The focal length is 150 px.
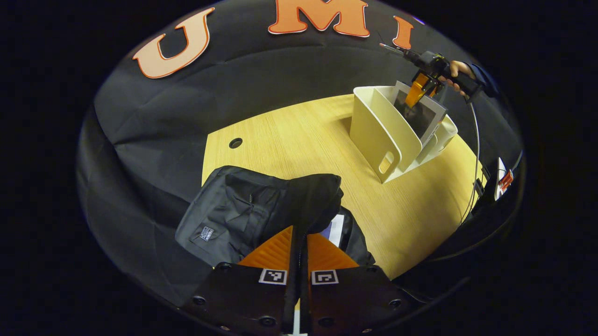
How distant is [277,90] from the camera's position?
503mm

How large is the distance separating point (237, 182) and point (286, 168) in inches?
6.02

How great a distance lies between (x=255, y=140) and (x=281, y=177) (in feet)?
0.691

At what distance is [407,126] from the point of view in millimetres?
291

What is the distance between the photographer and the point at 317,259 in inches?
3.34

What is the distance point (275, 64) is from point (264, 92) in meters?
0.139

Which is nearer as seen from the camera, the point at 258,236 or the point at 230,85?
the point at 258,236

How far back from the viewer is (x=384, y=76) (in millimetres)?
461

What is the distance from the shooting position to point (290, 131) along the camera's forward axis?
20.85 inches

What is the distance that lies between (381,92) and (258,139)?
0.466 metres

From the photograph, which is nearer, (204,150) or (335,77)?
(335,77)

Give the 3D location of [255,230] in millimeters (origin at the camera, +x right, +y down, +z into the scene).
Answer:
(-92, 150, 295)

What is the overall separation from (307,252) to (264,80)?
0.572 meters

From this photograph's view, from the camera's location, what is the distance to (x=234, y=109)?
526mm

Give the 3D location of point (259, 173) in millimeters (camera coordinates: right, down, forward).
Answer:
(-102, 9, 392)

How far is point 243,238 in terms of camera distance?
28.3cm

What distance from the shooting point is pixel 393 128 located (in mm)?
348

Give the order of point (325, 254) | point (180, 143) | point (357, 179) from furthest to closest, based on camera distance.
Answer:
point (180, 143) > point (357, 179) > point (325, 254)

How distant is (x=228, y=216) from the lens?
12.21 inches

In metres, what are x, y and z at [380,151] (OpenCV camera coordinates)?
(0.215, -0.054, 0.338)

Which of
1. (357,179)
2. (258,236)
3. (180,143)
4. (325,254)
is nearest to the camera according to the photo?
(325,254)

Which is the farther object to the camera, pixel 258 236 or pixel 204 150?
pixel 204 150

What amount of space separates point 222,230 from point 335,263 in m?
0.300
